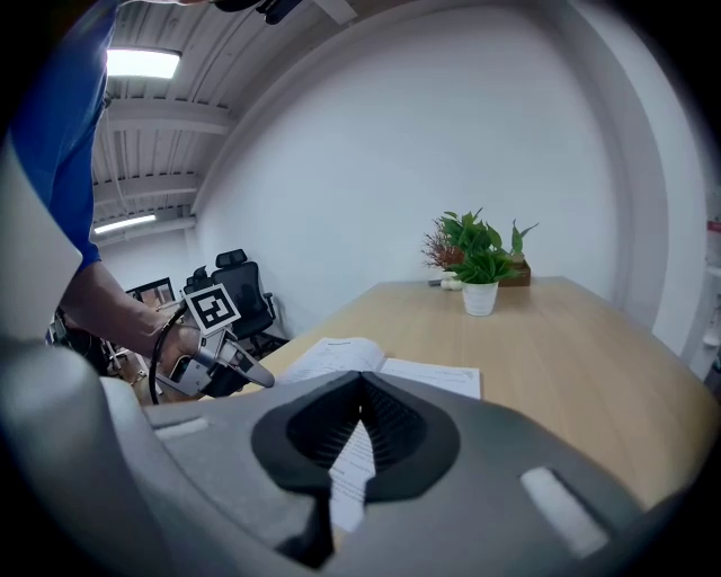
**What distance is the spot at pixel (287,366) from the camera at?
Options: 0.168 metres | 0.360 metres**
0.360 metres

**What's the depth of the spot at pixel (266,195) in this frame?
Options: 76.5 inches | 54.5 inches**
54.5 inches

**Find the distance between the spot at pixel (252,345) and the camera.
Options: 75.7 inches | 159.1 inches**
75.7 inches

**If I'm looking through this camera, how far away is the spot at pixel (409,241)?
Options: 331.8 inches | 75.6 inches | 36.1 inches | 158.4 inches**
36.1 inches

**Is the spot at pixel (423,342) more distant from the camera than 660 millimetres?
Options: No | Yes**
No

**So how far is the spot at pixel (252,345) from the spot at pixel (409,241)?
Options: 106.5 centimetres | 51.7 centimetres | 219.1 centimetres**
219.1 centimetres

